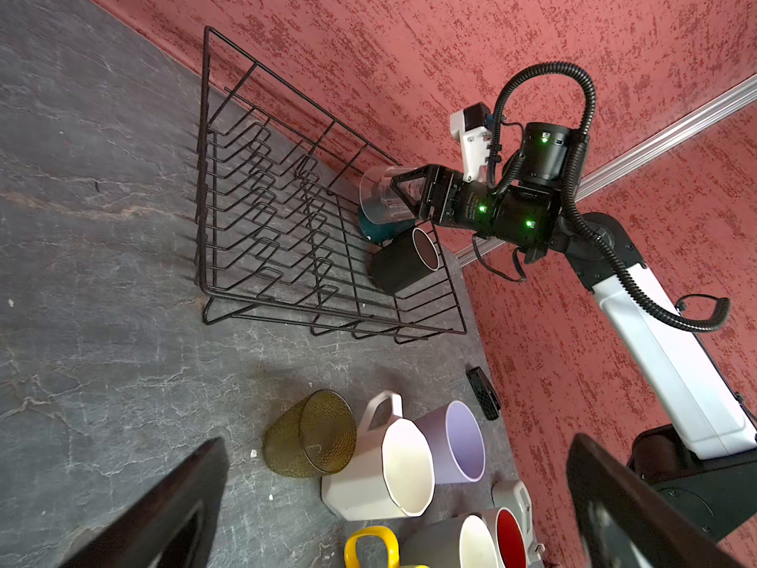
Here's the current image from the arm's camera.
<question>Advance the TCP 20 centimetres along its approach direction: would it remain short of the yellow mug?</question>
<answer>Nope</answer>
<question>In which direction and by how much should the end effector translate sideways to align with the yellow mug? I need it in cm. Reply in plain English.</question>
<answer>1.9 centimetres to the left.</answer>
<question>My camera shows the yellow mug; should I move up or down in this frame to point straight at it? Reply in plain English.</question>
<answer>Direction: down.</answer>
